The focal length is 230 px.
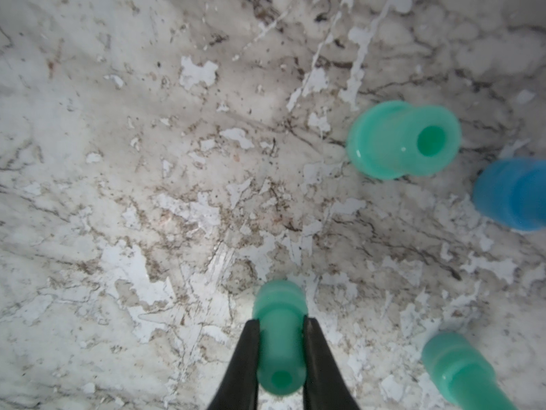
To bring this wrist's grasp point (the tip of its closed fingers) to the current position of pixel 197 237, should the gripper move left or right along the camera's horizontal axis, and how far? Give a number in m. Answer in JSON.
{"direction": "left", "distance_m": 0.037}

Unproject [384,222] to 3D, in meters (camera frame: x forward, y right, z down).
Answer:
(0.105, 0.051, 0.007)

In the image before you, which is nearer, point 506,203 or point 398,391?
point 506,203

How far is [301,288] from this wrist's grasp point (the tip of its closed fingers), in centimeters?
2.5

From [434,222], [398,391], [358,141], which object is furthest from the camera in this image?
[398,391]

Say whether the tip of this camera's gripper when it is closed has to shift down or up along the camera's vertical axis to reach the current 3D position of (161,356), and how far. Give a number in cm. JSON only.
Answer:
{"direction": "down", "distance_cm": 2.8}

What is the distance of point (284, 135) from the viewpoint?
9.7cm

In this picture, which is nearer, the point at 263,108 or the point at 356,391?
the point at 263,108

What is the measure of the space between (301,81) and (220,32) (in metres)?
0.04

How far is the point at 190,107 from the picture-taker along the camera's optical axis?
9.6cm

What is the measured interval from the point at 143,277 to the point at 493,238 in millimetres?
169

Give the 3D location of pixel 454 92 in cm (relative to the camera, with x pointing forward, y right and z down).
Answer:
(9.1, 7.3, -4.2)

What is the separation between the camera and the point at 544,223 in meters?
0.08

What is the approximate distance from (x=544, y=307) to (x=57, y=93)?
0.801ft

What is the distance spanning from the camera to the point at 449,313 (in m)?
0.12

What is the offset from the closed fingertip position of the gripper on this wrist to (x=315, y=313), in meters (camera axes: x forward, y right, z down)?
(0.022, 0.020, 0.002)

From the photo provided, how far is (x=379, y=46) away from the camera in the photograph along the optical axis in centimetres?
8.8

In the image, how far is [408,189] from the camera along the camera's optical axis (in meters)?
0.10

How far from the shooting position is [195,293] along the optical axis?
0.384 ft

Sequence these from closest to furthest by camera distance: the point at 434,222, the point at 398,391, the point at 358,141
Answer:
1. the point at 358,141
2. the point at 434,222
3. the point at 398,391

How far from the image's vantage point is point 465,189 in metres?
0.10

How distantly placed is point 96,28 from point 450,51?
13.9 cm

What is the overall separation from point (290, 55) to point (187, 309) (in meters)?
0.12

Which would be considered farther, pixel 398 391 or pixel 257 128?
pixel 398 391

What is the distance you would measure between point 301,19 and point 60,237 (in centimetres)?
14.2

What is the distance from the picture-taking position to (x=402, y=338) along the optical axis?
0.12 meters

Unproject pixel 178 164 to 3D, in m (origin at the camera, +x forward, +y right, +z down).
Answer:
(0.102, -0.042, -0.017)
